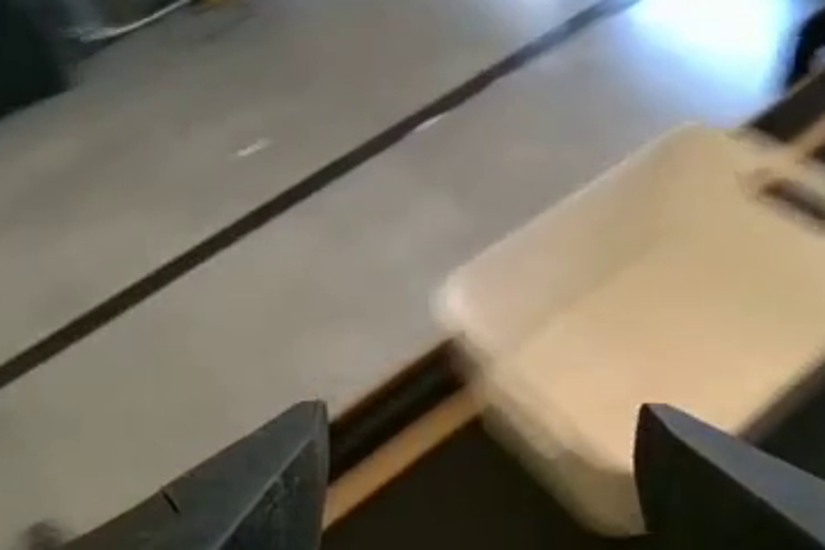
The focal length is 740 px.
Would moving the gripper 5 inches in its pointing direction leave it still before the white basket at <684, 315>? True or false?
Answer: True.
How far apart sideways are the gripper tips and the white basket at <684, 315>, and in what direction? I need it in inches. Just the number. Count right as positive.
Answer: 5.5
